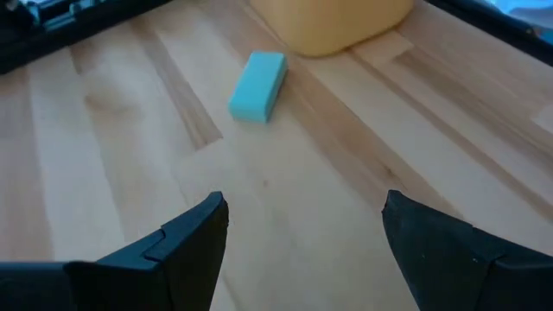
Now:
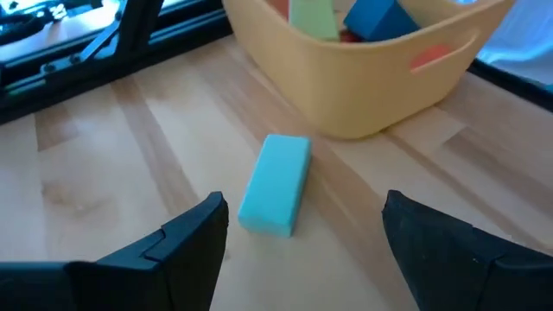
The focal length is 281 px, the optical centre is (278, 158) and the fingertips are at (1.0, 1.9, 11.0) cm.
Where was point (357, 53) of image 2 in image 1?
out of view
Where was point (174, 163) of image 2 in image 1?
[182, 80]
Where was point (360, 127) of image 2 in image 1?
[327, 44]
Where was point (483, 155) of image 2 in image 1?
[422, 67]
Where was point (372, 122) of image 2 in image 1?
[336, 40]
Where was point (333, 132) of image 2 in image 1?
[304, 49]
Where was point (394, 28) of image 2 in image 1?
out of view
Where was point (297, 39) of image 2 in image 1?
out of view
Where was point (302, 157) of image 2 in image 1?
[276, 66]
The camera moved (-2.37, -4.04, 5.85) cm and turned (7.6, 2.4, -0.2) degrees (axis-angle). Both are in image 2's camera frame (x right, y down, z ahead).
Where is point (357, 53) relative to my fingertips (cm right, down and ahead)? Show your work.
Same point in image 1: out of view, so can't triangulate
Depth ~ 13.0 cm
Right of the camera = (x - centre x) * depth / focal length = (357 - 278) * 13.0 / 281 = 3.7 cm
Down from the camera = (y - centre y) * depth / focal length = (53 - 158) * 13.0 / 281 = -4.9 cm
From the fingertips = (right, down, depth) - fingertips = (3.7, -4.9, 13.0) - (1.0, 1.9, 11.0) = (2.7, -6.8, 2.0) cm
If I closed now, would that point be between the fingertips? no
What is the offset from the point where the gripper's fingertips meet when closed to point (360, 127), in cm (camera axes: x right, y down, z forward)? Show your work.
Same point in image 1: (327, 44)
Lens distortion: small
With the camera's turn undone = (327, 44) rotated by (-7.6, -2.4, 0.2) degrees = (313, 86)
Parallax in x = 313 - 360 = -47 px
Pixels from centre = 313 - 278 = 35 px
Depth = (focal length * move right - pixels from centre * move ahead) / parallax = (281 * (-2.37) - 35 * 5.85) / (-47) = (-665.97 - 204.75) / (-47) = -870.72 / (-47) = 18.5 cm
Right of the camera = (x - centre x) * depth / focal length = (360 - 278) * 18.5 / 281 = 5.4 cm
Down from the camera = (y - centre y) * depth / focal length = (127 - 158) * 18.5 / 281 = -2.0 cm
From the fingertips = (right, down, depth) - fingertips = (5.4, -2.0, 18.5) - (1.0, 1.9, 11.0) = (4.4, -3.9, 7.5) cm
If I closed now, would that point be between the fingertips? no
